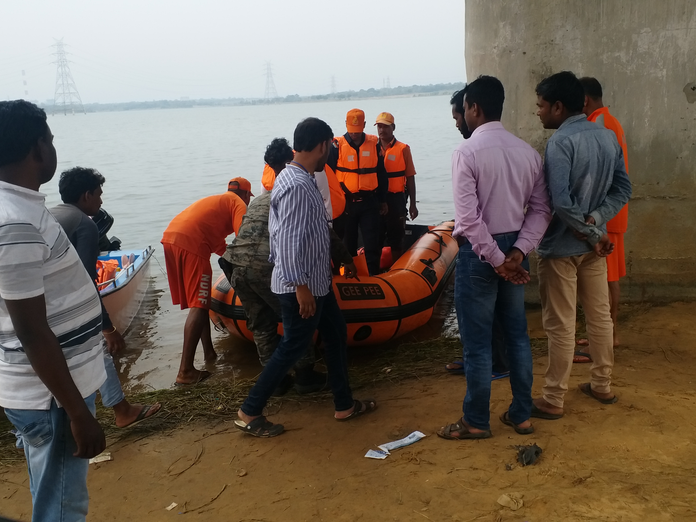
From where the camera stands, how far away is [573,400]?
3.19 metres

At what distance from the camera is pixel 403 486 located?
2.61m

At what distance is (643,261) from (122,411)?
13.6ft

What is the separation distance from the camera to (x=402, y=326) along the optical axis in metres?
4.91

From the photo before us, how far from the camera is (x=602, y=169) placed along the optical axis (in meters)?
2.79

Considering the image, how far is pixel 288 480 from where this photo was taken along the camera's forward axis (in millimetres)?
2839

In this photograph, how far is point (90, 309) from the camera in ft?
5.85

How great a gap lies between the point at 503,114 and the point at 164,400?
11.3 ft

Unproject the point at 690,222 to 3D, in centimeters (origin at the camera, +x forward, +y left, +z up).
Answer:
(470, -273, 31)

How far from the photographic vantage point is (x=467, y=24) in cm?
508

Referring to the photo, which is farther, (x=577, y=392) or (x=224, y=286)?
(x=224, y=286)

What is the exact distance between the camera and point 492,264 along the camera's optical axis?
256 centimetres

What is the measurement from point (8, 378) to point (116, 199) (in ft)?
53.1

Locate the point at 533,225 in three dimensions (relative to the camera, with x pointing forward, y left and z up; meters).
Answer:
(2.68, -0.84, 0.16)

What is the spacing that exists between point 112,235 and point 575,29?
10.5 meters

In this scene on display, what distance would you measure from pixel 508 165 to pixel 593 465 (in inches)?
52.9

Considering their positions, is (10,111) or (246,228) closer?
(10,111)

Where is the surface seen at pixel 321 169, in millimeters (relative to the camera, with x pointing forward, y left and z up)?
(3157, 139, 488)

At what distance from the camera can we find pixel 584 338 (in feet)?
14.3

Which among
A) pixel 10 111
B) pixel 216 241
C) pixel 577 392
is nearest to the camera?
pixel 10 111

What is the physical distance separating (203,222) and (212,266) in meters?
5.03

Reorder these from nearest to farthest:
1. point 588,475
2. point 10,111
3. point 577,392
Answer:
point 10,111 → point 588,475 → point 577,392

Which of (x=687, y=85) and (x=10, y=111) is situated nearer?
(x=10, y=111)
